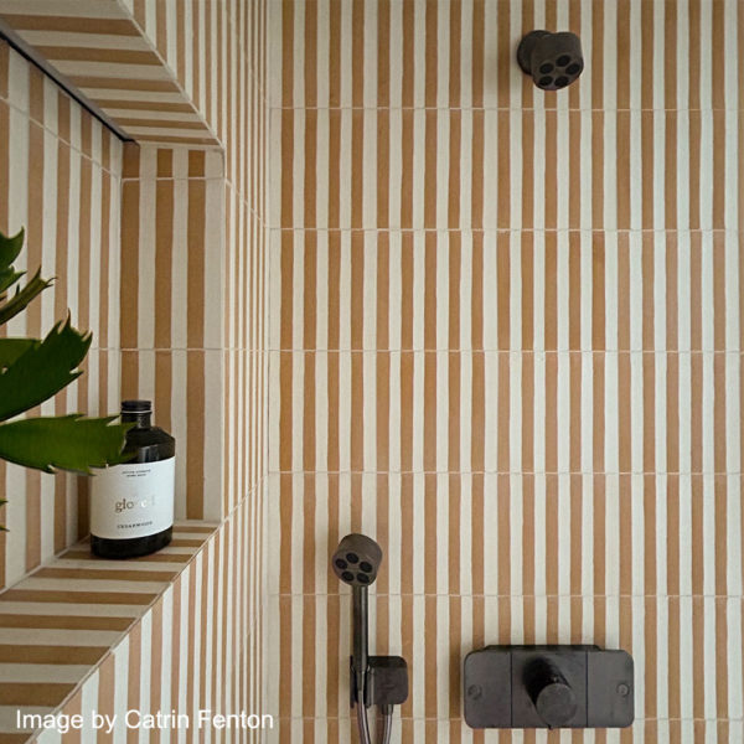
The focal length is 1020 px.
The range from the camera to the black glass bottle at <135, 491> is 120 centimetres.
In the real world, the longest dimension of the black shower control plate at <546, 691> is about 27 centimetres.
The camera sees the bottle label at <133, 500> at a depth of 120 centimetres.
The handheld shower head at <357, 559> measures 8 centimetres across.
